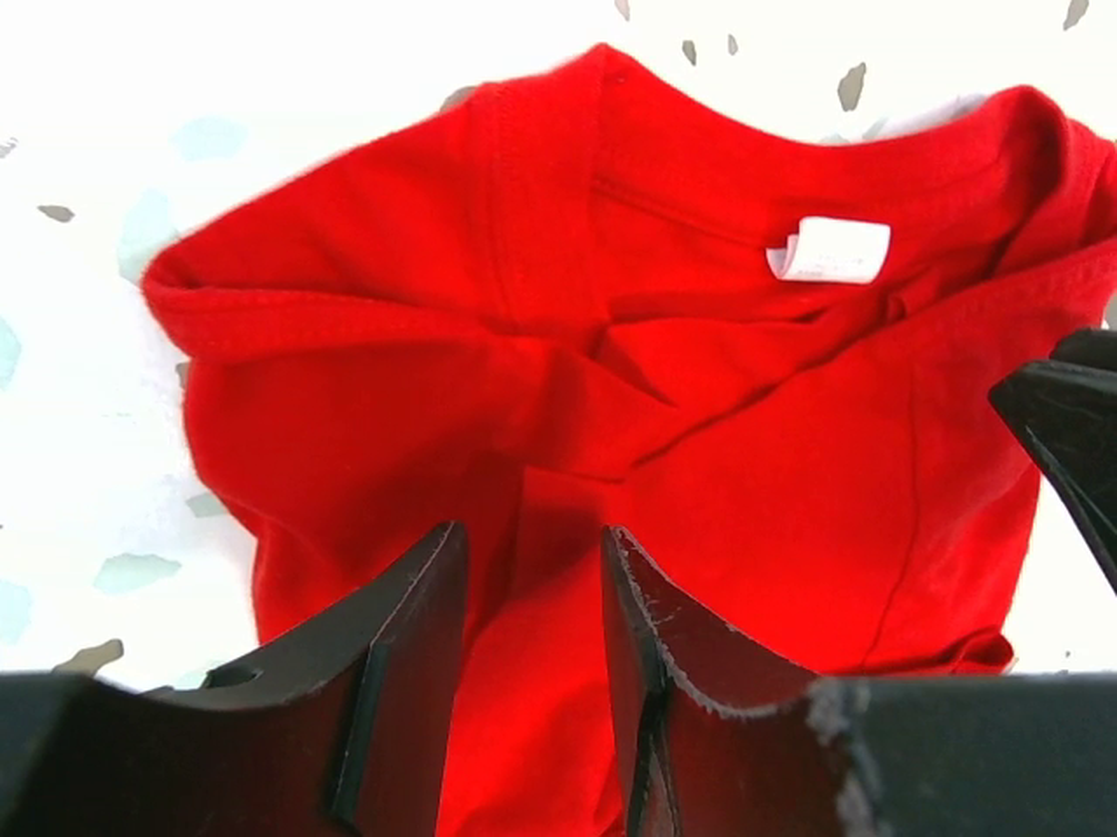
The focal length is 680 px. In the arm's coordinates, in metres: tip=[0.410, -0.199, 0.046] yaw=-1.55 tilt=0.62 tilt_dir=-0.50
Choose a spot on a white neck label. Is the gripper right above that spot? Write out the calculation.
White neck label: at (831, 248)
Spot straight below the gripper: (514, 510)
Offset right in the picture ~ 0.085 m
Offset up in the picture ~ 0.059 m
Picture right, in the arm's axes = (cos(yaw), sin(yaw)) = (cos(-1.55), sin(-1.55)) = (0.021, -1.000)
Picture up, in the arm's axes = (-sin(yaw), cos(yaw)) = (1.000, 0.021)
Move = offset right * picture right + offset up * picture up = 0.085 * (0.021, -1.000) + 0.059 * (1.000, 0.021) = (0.061, -0.084) m
Target = tip + move = (0.410, -0.199) + (0.061, -0.084) = (0.471, -0.283) m
Length of the move = sqrt(0.061**2 + (-0.084)**2) = 0.104 m
Lined up (within 0.02 m)? 0.104 >= 0.02, so no
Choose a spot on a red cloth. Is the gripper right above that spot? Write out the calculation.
Red cloth: at (510, 321)
Spot straight below the gripper: (514, 510)
Offset right in the picture ~ 0.003 m
Offset up in the picture ~ 0.043 m
Picture right, in the arm's axes = (cos(yaw), sin(yaw)) = (cos(-1.55), sin(-1.55)) = (0.021, -1.000)
Picture up, in the arm's axes = (-sin(yaw), cos(yaw)) = (1.000, 0.021)
Move = offset right * picture right + offset up * picture up = 0.003 * (0.021, -1.000) + 0.043 * (1.000, 0.021) = (0.043, -0.002) m
Target = tip + move = (0.410, -0.199) + (0.043, -0.002) = (0.453, -0.201) m
Length of the move = sqrt(0.043**2 + (-0.002)**2) = 0.043 m
Lined up (within 0.02 m)? 0.043 >= 0.02, so no
